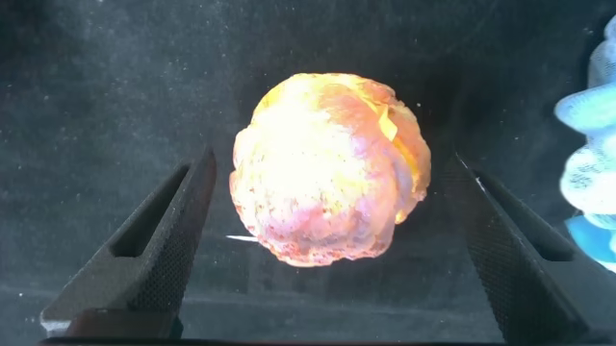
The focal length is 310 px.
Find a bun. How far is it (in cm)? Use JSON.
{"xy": [327, 168], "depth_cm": 9.0}
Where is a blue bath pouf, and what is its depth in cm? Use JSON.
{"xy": [596, 164], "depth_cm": 10.8}
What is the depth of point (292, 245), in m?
0.10
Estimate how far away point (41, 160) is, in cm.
14.8
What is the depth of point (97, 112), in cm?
13.4
